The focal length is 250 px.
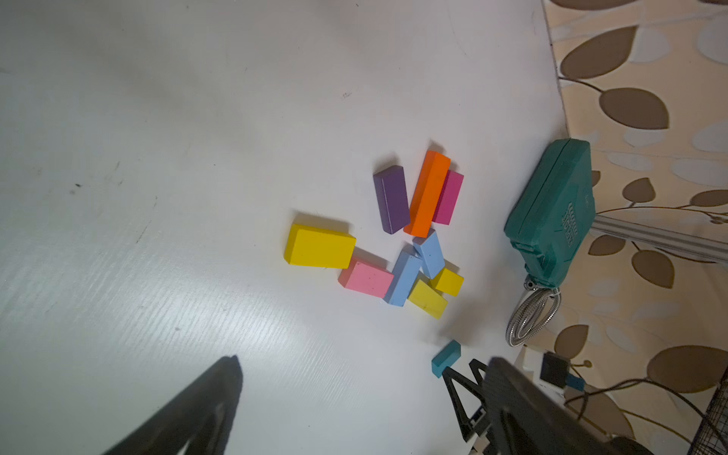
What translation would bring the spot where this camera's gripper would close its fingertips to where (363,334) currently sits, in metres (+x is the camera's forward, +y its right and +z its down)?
(0.209, 0.000, 0.071)

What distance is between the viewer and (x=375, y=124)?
0.763 feet

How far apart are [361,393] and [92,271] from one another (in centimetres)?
30.4

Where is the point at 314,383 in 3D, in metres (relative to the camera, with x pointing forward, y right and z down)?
(0.281, -0.054, 0.162)

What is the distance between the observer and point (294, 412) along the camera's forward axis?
0.902 ft

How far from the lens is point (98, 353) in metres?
0.16

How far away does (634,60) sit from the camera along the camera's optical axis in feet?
1.17

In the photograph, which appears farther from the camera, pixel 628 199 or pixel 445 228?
pixel 628 199

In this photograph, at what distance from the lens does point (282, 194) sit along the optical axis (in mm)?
202

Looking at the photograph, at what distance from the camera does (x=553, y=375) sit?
1.114ft

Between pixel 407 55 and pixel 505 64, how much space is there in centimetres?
16.7

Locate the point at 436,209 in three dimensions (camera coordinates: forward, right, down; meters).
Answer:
(0.302, 0.087, -0.019)

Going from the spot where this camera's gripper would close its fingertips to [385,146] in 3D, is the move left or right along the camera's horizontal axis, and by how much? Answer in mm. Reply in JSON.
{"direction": "right", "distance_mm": 22}

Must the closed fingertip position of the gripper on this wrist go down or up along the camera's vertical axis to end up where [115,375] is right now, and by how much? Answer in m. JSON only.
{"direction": "down", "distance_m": 0.045}

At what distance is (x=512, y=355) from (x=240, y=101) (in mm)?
773

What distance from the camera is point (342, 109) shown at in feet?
0.69

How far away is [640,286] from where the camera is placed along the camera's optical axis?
2.103ft

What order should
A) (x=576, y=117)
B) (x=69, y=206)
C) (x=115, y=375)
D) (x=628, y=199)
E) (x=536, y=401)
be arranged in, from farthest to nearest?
(x=628, y=199) → (x=576, y=117) → (x=115, y=375) → (x=69, y=206) → (x=536, y=401)

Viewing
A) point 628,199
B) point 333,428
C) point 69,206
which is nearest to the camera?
point 69,206

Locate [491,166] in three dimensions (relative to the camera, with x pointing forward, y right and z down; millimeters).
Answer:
(362, 183, -80)

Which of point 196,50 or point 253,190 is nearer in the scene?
point 196,50

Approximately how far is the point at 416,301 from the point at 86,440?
0.31 metres

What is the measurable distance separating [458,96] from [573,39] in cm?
25.4

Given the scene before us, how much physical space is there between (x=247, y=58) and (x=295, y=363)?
0.817ft

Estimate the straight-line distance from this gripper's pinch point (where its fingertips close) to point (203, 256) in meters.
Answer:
0.15

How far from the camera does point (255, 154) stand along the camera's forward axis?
183 mm

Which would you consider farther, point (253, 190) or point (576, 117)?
point (576, 117)
